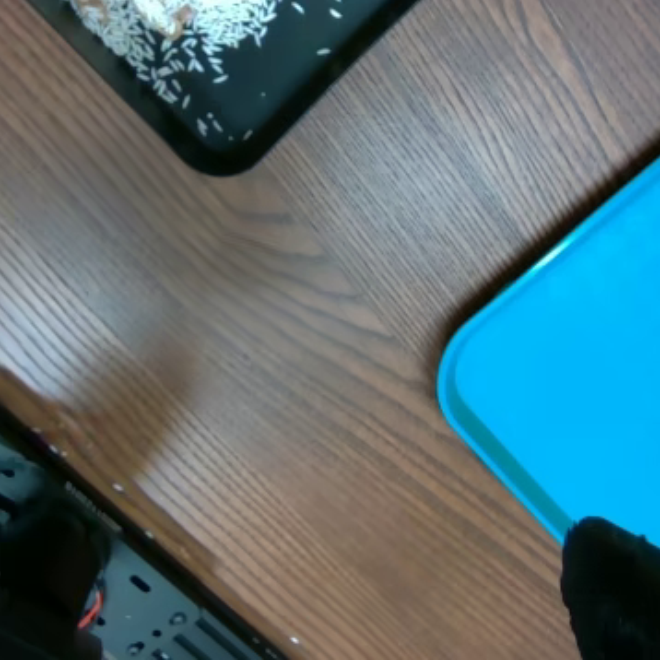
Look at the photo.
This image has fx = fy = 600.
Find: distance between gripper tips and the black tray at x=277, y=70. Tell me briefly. The black tray at x=277, y=70 lies roughly 263 mm from the fingertips.
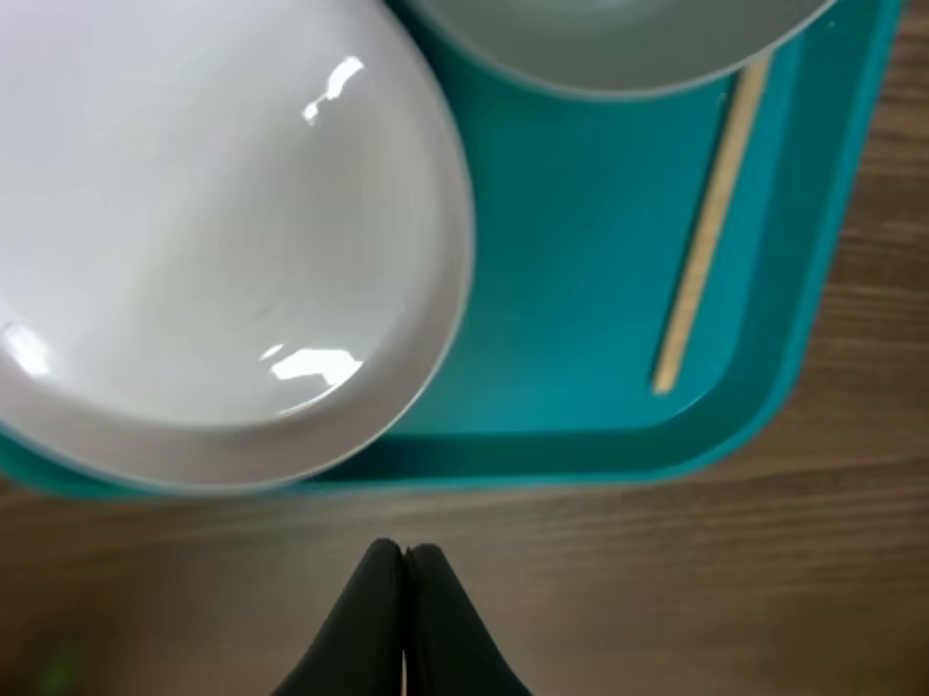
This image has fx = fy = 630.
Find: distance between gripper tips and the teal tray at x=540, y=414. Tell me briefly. The teal tray at x=540, y=414 lies roughly 151 mm from the fingertips.
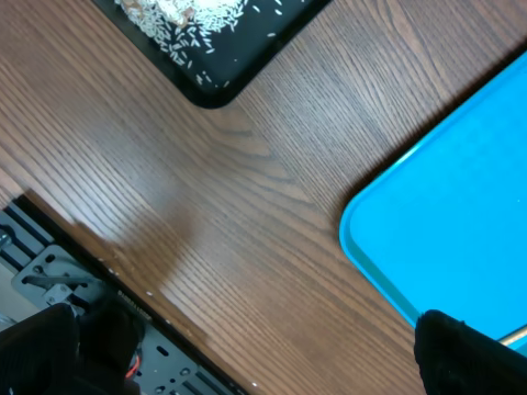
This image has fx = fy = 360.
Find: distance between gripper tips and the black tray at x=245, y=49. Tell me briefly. The black tray at x=245, y=49 lies roughly 262 mm from the fingertips.
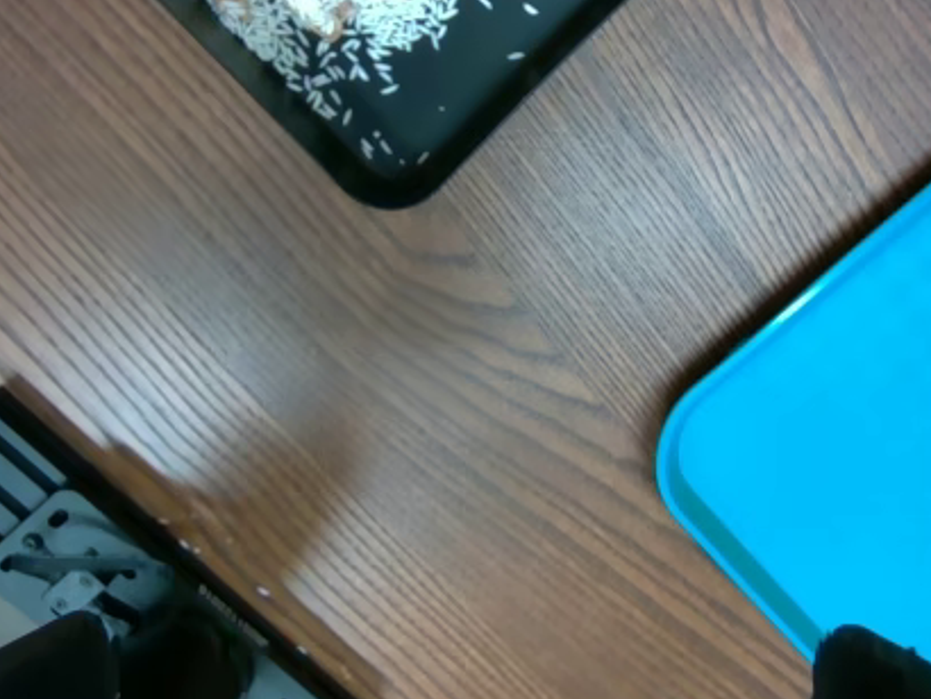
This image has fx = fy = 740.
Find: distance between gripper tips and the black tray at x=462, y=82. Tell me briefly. The black tray at x=462, y=82 lies roughly 262 mm from the fingertips.
